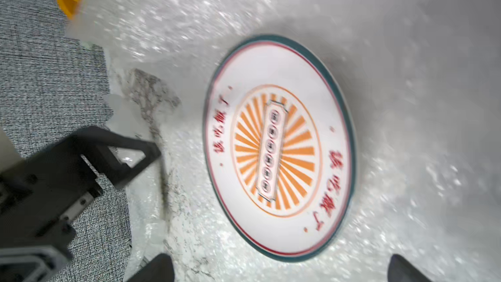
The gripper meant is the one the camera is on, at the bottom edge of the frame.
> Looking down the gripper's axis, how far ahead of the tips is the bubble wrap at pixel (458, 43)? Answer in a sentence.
Counting only the direction the gripper points, the bubble wrap at pixel (458, 43) is ahead of the jaw tips by 2.3 in.
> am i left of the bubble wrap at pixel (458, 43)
Yes
